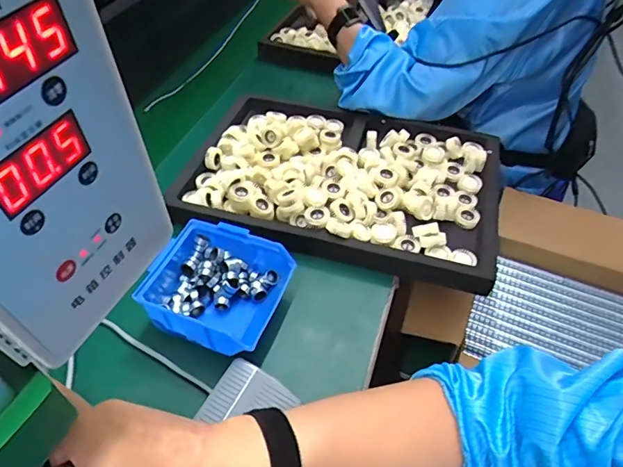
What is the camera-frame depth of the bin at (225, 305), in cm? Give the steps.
Edge pixels: (152, 263), (271, 318)
True span across the line of sight ≈ 14.6 cm
Span in pixels = √((271 − 152)² + (318 − 263)²) = 131 px
Focal length ≈ 460 px
Depth = focal length × true span ÷ span in pixels = 460 × 14.6 ÷ 131 = 51.3 cm
